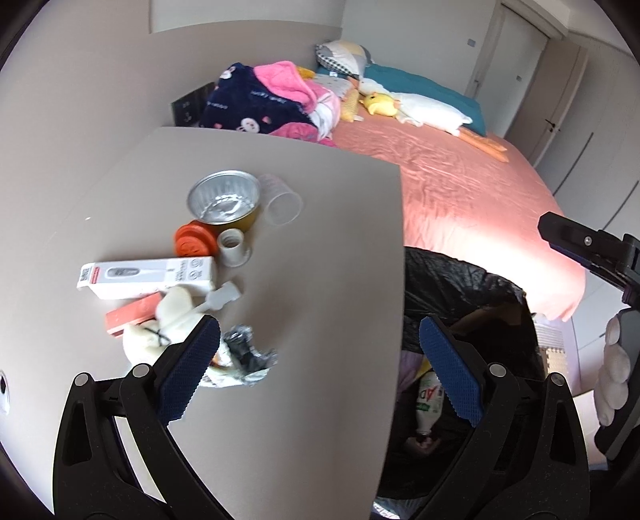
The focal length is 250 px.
Work out how far the spot at (x=430, y=244) is from the camera's viewpoint. In cm, please.

Depth: 86.3 cm.

Taking the spot at (x=397, y=341) as the closer one, how much farther is the spot at (x=164, y=159)? In cm, please.

About 11.2 cm.

Quick one: depth of the spot at (x=389, y=147)? In cm, please.

It's 100.6 cm away.

what is distance of the spot at (x=341, y=249) to the camera
In cm, please.

I'd say 26.3 cm.

